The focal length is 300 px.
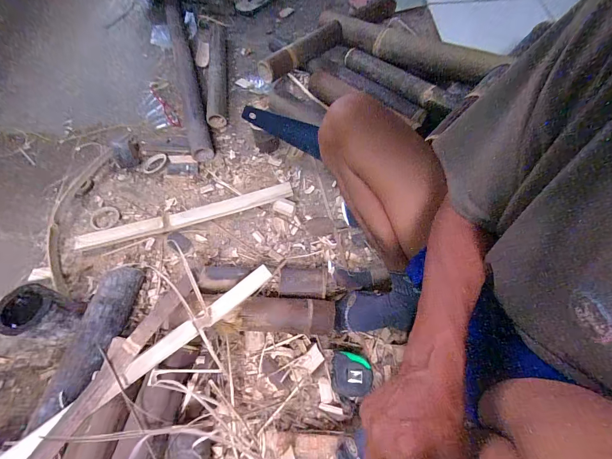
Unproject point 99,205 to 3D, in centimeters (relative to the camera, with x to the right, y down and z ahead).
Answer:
(-55.7, -6.6, 80.3)

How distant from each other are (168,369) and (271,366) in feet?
0.637

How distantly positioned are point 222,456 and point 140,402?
179 mm

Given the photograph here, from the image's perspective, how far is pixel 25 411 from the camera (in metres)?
0.599

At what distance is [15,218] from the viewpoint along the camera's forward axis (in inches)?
31.59

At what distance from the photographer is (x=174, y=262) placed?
72.1cm

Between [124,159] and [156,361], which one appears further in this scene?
[124,159]

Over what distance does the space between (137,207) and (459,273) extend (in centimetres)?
78.2

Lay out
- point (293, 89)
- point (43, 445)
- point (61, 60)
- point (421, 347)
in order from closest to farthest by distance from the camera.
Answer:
point (421, 347) < point (43, 445) < point (293, 89) < point (61, 60)

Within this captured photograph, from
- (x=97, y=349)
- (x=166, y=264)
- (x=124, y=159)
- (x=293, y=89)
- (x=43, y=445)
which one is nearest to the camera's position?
(x=43, y=445)

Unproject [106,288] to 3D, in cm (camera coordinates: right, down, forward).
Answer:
(-41.5, 12.3, 61.8)

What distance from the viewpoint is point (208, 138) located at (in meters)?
0.896

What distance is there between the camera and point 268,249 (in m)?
0.739

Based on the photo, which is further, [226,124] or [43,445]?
[226,124]

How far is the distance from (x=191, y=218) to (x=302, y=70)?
637mm

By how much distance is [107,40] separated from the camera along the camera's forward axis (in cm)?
113.1

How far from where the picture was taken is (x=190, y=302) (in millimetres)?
561

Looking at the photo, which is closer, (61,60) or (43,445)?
(43,445)

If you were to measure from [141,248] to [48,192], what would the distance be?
0.358m

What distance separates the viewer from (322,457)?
1.685ft

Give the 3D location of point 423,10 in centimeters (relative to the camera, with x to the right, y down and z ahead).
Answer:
(41.4, -77.0, 104.6)

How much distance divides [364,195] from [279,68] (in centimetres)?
65.4

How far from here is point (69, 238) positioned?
2.473 ft
